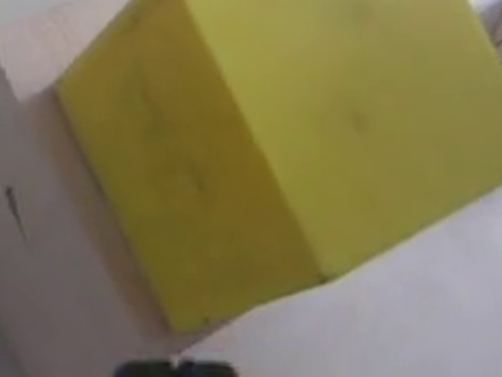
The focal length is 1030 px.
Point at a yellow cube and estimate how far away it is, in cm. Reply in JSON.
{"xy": [300, 95], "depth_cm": 17.4}
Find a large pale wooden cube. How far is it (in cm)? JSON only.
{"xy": [13, 185], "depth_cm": 23.8}
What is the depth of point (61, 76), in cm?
21.6
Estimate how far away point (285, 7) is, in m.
0.179
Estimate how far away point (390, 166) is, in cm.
17.8
